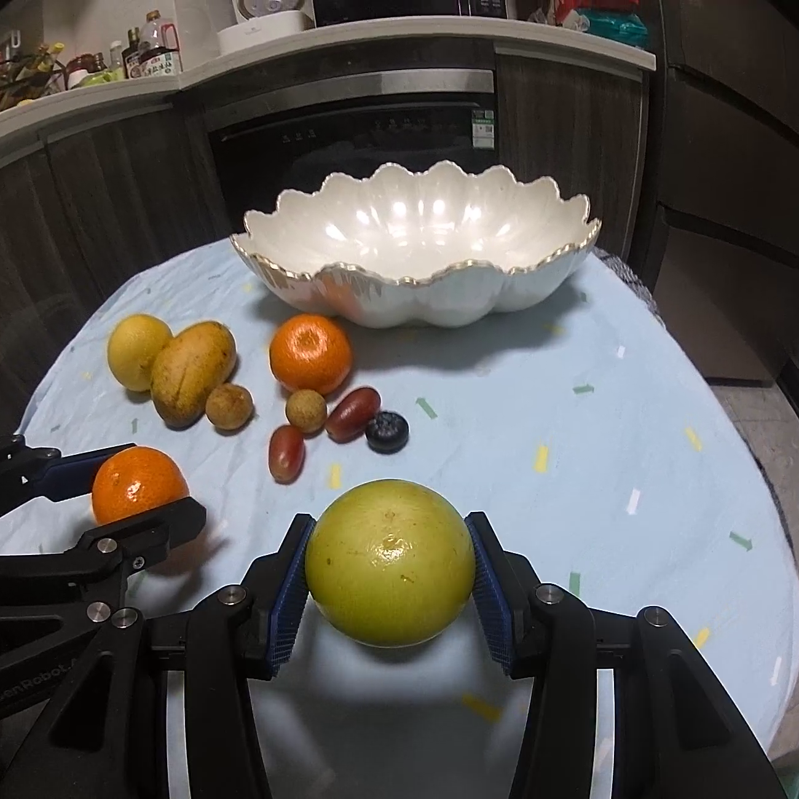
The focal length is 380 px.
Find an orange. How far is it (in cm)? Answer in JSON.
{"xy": [310, 351], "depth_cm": 19.3}
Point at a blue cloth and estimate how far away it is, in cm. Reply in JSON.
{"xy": [576, 425], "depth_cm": 17.7}
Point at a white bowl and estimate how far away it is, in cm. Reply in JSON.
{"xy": [443, 245], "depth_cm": 33.0}
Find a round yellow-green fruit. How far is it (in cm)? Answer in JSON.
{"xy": [388, 556], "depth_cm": 8.1}
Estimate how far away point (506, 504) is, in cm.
15.4
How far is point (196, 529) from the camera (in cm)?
13.0
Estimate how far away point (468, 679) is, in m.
0.107
